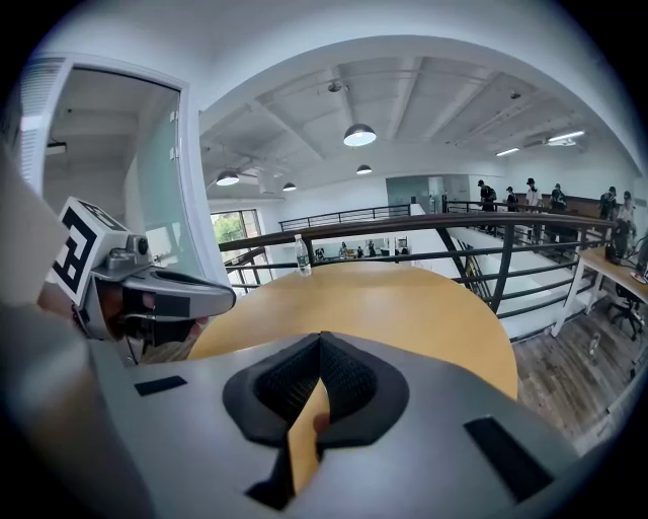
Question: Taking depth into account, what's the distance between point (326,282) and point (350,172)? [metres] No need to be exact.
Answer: 6.0 meters

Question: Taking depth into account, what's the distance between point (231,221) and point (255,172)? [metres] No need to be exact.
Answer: 2.3 meters

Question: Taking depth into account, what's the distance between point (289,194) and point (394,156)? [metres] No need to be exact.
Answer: 4.6 meters

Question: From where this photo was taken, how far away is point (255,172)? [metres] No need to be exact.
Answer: 3.8 meters

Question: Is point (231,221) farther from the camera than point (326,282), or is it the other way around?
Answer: point (231,221)

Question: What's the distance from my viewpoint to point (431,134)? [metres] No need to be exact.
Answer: 3.8 meters

